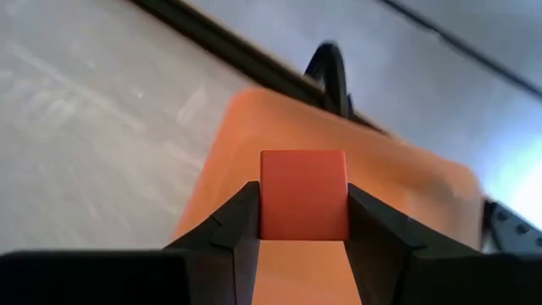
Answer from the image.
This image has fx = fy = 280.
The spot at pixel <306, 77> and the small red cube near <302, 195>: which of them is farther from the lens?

spot at pixel <306, 77>

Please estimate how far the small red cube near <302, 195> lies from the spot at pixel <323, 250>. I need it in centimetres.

16.7

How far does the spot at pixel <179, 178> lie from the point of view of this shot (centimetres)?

23.8

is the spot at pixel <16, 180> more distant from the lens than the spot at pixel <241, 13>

No

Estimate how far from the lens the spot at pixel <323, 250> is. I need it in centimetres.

24.0

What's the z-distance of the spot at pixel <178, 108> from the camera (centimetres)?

25.5

